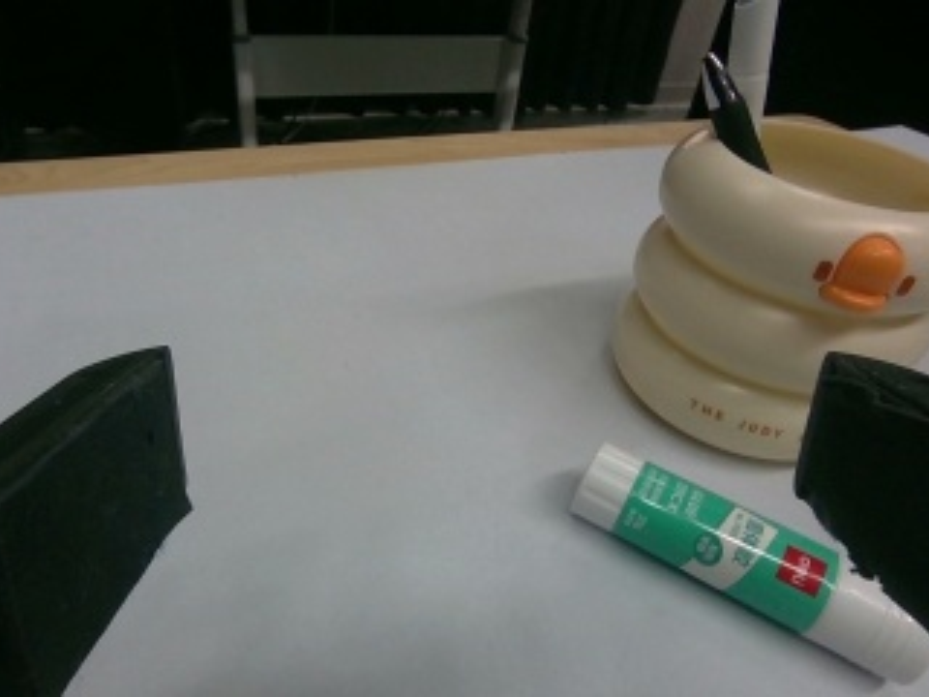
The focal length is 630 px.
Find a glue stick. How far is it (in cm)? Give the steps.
Position in the image: (756, 559)
Endpoints: (740, 603), (781, 526)
Span in pixels = √((781 - 740)² + (603 - 526)²) = 87 px
True span ≈ 2.5 cm
Distance = focal length · true span / span in pixels = 630 · 2.5 / 87 = 18.1 cm
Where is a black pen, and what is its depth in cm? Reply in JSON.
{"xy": [727, 106], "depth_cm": 20.4}
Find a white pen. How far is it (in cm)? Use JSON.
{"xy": [753, 33], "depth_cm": 19.7}
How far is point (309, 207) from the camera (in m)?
0.358
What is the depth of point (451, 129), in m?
2.189
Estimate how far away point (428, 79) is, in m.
1.758
